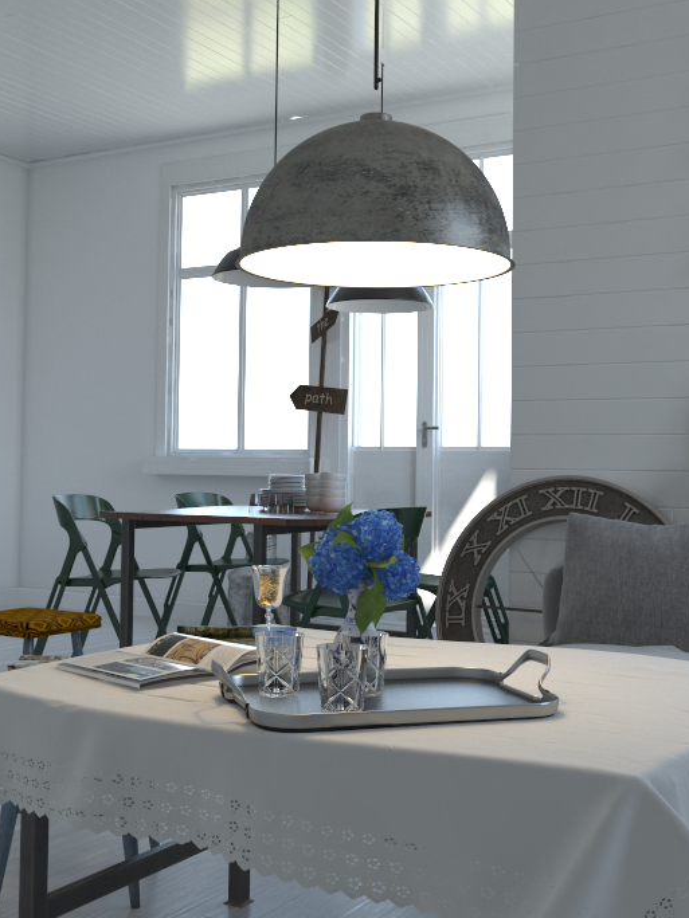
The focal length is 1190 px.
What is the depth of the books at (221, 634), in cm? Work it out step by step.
Endpoints: (177, 632), (254, 632)
True size ≈ 18.8 cm
Size in pixels = 254 − 177 = 77 px
Depth = focal length × true size ÷ size in pixels = 1190 × 18.8 ÷ 77 = 290.5 cm
